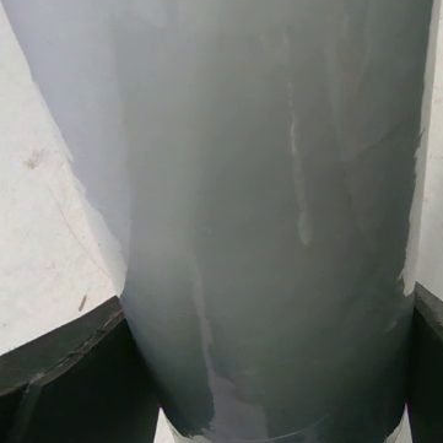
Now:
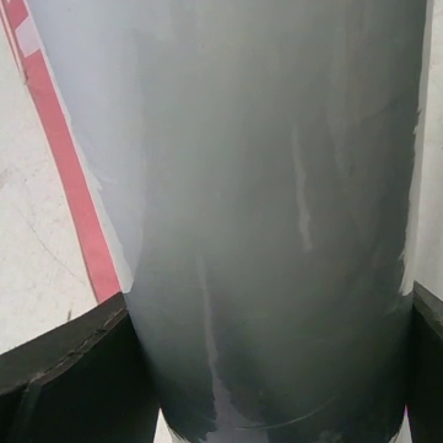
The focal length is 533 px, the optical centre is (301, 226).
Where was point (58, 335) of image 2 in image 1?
on the gripper
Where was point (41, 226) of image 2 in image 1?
[69, 209]
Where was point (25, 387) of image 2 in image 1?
on the gripper
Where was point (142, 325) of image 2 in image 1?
on the gripper
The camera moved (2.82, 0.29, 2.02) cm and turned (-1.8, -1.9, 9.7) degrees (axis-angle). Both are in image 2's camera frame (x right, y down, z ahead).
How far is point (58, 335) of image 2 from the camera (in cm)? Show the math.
Match in image 1: it moves with the camera, so can't triangulate
Depth by eye ≈ 9.8 cm
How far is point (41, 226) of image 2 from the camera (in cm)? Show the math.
Match in image 1: (69, 209)
Lens distortion: small
Corrected for the turn = (69, 209) rotated by (1.8, 1.9, -9.7) degrees = (89, 230)
Shift in x = 89 − 41 = 48 px
Pixels from centre = 89 − 301 = -212 px
Depth = (focal length × move right − pixels from centre × move ahead) / shift = (533 × 2.82 − (-212) × 2.02) / 48 = (1503.06 − (-428.24)) / 48 = 1931.3 / 48 = 40.2 cm
